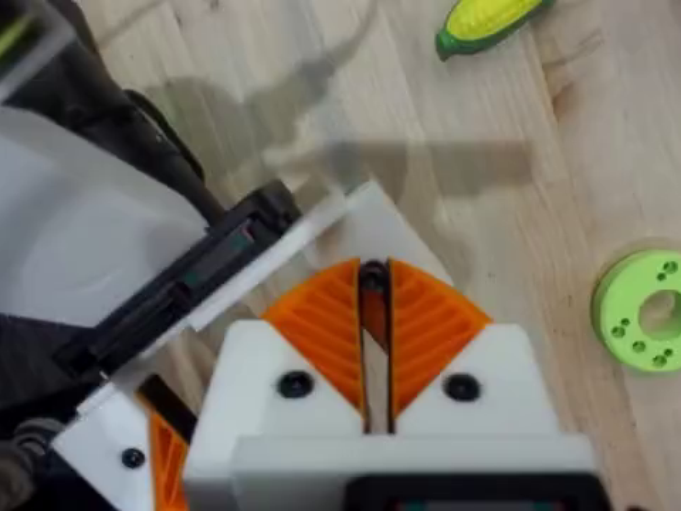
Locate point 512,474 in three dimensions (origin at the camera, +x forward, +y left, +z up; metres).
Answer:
(0.095, -0.032, -0.041)

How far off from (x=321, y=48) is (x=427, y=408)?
0.963ft

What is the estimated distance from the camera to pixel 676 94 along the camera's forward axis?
34.8 centimetres

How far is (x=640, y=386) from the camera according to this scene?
1.273 ft

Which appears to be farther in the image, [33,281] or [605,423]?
[605,423]

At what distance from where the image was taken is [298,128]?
36.8 centimetres

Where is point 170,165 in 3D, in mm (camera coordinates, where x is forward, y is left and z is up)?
(208, 67, 36)

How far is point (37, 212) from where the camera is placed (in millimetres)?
143

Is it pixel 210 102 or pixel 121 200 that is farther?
pixel 210 102

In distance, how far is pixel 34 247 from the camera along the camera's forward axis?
15.2 centimetres

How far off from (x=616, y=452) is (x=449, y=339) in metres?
0.330

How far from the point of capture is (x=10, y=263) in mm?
150

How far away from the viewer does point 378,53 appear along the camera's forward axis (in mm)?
354

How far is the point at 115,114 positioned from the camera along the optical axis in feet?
0.643

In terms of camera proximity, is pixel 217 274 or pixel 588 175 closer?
pixel 217 274

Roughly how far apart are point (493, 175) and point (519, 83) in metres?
0.065

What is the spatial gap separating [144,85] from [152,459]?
25.6 centimetres

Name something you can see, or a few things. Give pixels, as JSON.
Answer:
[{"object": "vegetable", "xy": [488, 22]}]
